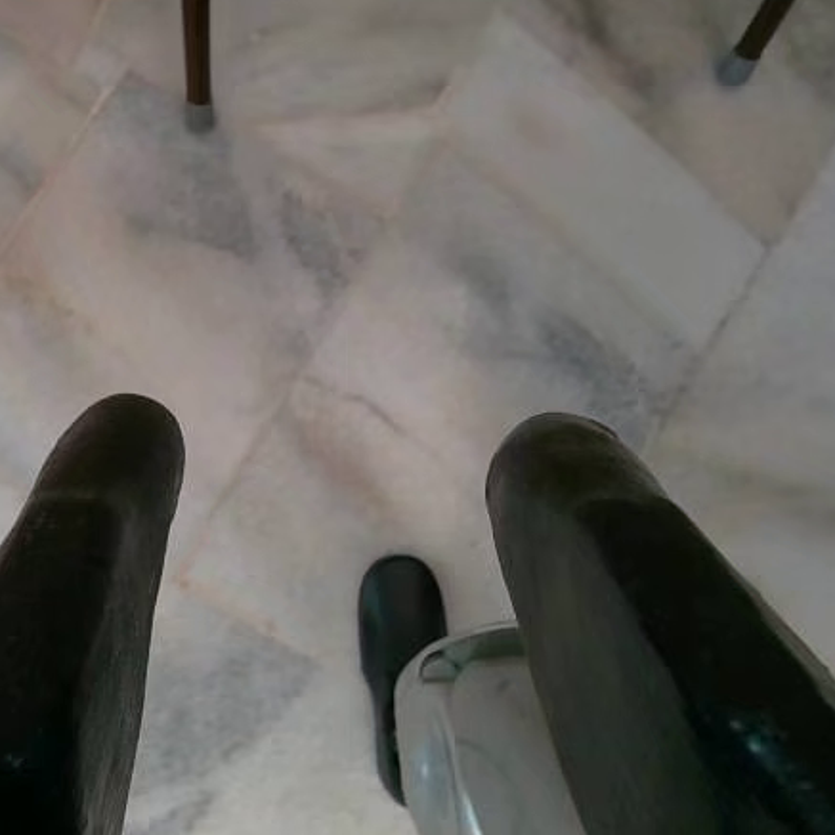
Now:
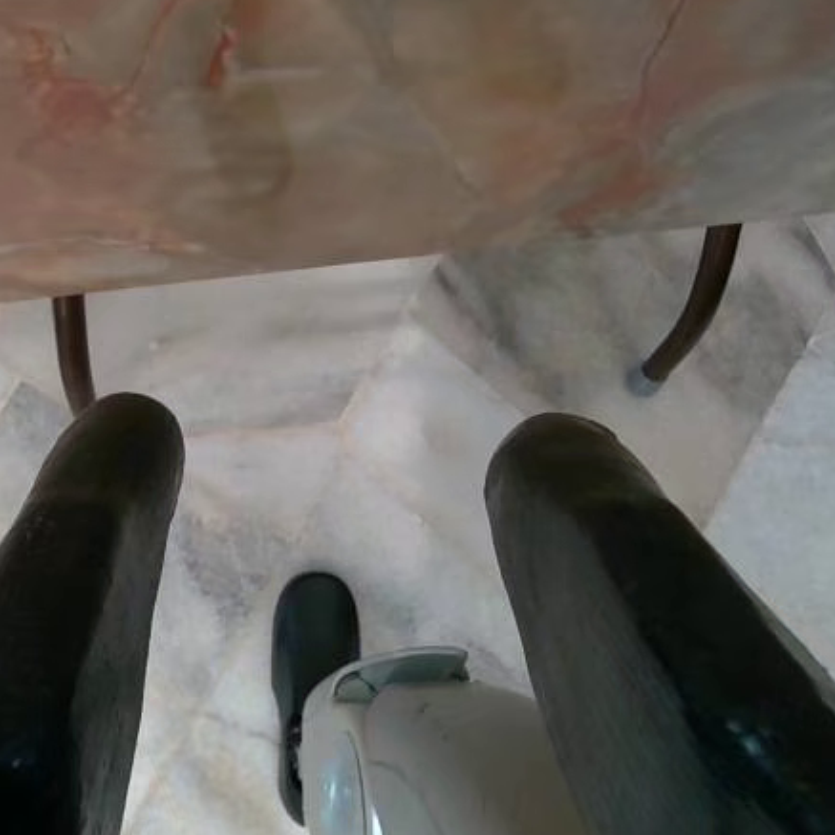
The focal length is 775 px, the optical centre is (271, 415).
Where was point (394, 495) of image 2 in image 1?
[487, 177]
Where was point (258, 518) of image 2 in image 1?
[356, 196]
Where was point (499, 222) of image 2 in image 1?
out of view
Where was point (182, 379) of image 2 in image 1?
[283, 67]
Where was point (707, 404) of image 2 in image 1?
[798, 98]
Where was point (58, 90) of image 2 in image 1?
out of view
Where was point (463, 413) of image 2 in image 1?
[554, 102]
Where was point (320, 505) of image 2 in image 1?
[415, 185]
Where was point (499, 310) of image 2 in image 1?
[590, 7]
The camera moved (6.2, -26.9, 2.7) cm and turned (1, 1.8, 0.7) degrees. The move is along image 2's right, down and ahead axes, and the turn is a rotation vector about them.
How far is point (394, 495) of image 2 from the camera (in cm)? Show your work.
Match in image 1: (487, 177)
Lens distortion: small
With the camera's turn undone = (487, 177) rotated by (-1, -1.8, -0.7) degrees = (457, 191)
Parallax in y = 191 - 495 = -304 px
Pixels from centre = 191 - 415 = -224 px
Depth = (focal length · move down - pixels from centre · move ahead) / parallax = (775 · (-26.9) - (-224) · 2.7) / (-304) = (-20847.5 - (-604.8)) / (-304) = -20242.7 / (-304) = 66.6 cm
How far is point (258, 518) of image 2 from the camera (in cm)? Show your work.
Match in image 1: (356, 196)
Lens distortion: small
With the camera's turn undone = (356, 196) rotated by (-1, -1.8, -0.7) degrees = (329, 210)
Parallax in y = 210 - 518 = -308 px
Pixels from centre = 210 - 415 = -205 px
Depth = (focal length · move down - pixels from centre · move ahead) / parallax = (775 · (-26.9) - (-205) · 2.7) / (-308) = (-20847.5 - (-553.5)) / (-308) = -20294 / (-308) = 65.9 cm
